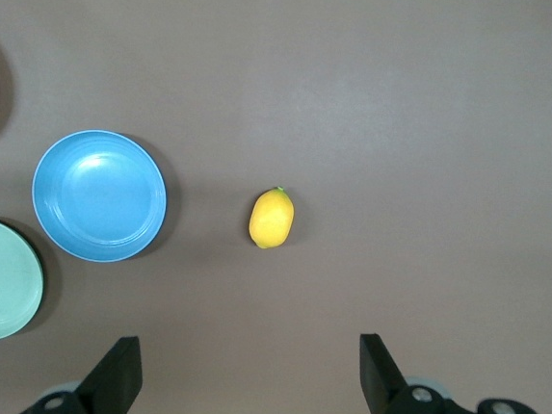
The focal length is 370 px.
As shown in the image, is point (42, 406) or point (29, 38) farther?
point (29, 38)

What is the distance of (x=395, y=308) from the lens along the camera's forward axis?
611mm

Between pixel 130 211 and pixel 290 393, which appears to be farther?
pixel 290 393

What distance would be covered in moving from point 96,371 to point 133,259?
1.661 feet

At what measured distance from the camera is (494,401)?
0.102m

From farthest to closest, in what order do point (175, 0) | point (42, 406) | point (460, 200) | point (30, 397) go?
point (30, 397)
point (460, 200)
point (175, 0)
point (42, 406)

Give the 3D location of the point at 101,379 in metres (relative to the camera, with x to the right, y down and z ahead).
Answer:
(-0.055, 0.054, 0.116)

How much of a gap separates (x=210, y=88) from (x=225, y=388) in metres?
0.492

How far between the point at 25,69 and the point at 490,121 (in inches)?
27.93

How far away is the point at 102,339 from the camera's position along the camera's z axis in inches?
24.26

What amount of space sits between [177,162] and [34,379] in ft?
1.466

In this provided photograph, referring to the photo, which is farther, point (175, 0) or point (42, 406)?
point (175, 0)

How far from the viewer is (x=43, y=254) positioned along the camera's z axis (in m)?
0.594

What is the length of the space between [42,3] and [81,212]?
1.021 feet

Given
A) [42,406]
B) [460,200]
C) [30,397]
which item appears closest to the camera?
[42,406]

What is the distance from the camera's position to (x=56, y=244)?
565 millimetres

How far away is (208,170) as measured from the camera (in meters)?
0.577

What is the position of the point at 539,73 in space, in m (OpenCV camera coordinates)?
(0.399, -0.202, 0.557)

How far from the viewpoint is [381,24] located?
0.545 metres

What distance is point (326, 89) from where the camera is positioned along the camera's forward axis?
55.9cm

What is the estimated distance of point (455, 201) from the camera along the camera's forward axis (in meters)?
0.586

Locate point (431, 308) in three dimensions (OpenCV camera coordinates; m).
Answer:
(0.255, 0.167, 0.612)

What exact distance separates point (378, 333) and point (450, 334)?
12.1 centimetres
